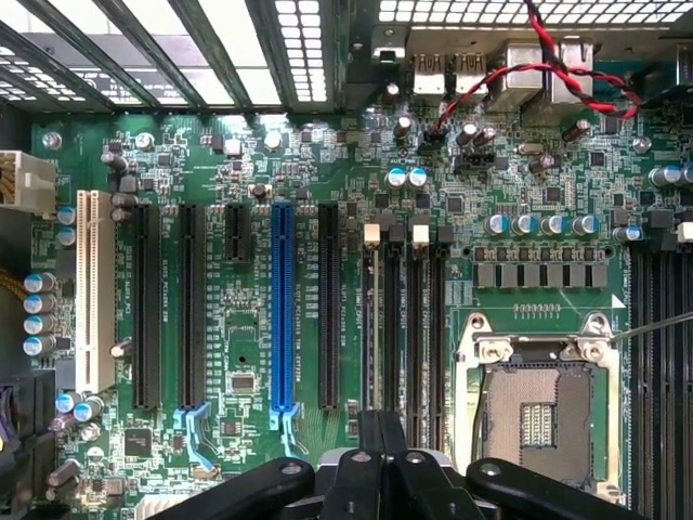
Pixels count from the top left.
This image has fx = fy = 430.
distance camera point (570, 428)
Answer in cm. approximately 19.4cm
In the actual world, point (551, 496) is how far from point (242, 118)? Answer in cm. approximately 18.2cm
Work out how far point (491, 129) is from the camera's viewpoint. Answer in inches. approximately 7.3in
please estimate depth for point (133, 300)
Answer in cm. approximately 18.9cm
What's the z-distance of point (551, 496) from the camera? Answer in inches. approximately 3.3in
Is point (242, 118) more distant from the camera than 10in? no
